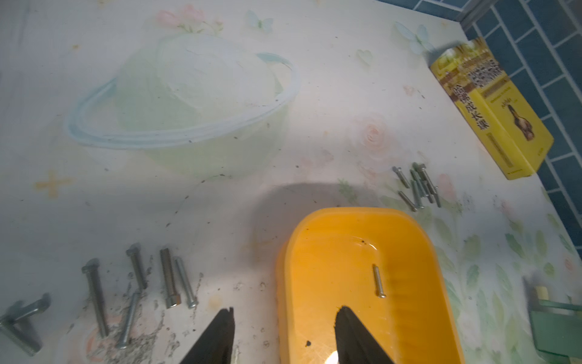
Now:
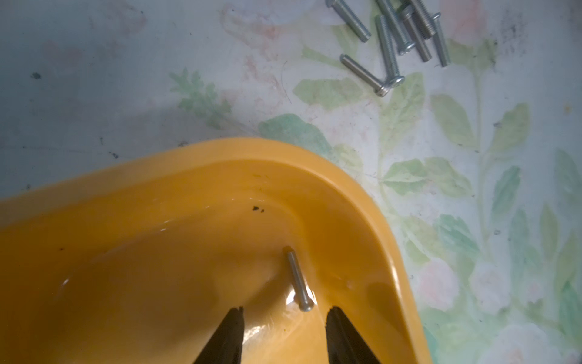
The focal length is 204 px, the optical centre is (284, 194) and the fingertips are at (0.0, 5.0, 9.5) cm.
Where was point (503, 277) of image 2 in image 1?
[476, 327]
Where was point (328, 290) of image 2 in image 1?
[391, 292]
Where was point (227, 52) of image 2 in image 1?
[357, 177]
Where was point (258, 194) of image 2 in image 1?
[365, 235]
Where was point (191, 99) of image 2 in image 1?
[343, 190]
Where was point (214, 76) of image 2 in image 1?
[352, 184]
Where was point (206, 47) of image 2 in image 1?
[351, 173]
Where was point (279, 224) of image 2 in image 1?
[371, 253]
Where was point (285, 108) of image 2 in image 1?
[376, 204]
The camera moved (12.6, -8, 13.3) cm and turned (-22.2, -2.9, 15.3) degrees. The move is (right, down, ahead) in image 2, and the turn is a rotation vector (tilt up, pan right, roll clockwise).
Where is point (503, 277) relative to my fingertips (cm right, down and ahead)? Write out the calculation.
Match in image 1: (476, 327)
Lens distortion: small, but non-square pixels can throw off triangulation
Depth ≈ 16.1 cm
Right of the camera ≈ 17.4 cm
Down from the camera ≈ 6.1 cm
From the fingertips = (right, down, depth) − fingertips = (17.4, 6.1, 16.1) − (0.0, 5.0, 9.5) = (17.4, 1.1, 6.6) cm
Would closing now pinch that exact spot? no
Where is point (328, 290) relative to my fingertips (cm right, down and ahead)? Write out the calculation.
Match in image 1: (391, 292)
Lens distortion: small
With the camera's turn undone = (391, 292) rotated by (22.2, 2.9, -15.3) degrees = (407, 178)
Shift in y = 178 − 290 = -112 px
Pixels from centre = 178 − 194 = -16 px
Depth = (focal length × move down − pixels from centre × move ahead) ÷ shift = (204 × (-8) − (-16) × 13.3) ÷ (-112) = (-1632 − (-212.8)) ÷ (-112) = -1419.2 ÷ (-112) = 12.7 cm
Right of the camera ≈ 2.8 cm
Down from the camera ≈ 5.6 cm
From the fingertips = (right, down, depth) − fingertips = (2.8, 5.6, 12.7) − (0.0, 5.0, 9.5) = (2.8, 0.6, 3.2) cm
Would closing now pinch that exact spot? no
